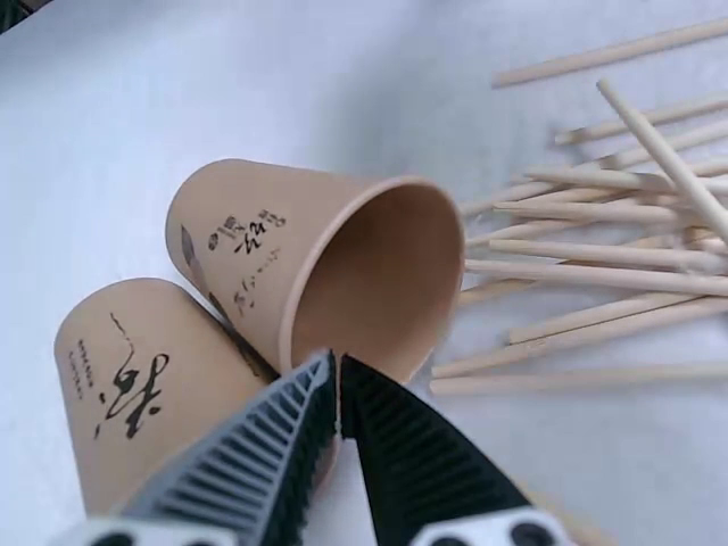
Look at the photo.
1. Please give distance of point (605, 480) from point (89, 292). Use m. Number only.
0.241
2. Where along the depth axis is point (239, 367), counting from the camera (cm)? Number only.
14.6
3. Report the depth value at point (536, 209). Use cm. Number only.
19.1
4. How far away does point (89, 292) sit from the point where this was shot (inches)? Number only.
10.2
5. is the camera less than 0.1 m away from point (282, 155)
no
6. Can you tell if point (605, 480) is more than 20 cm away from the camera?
no
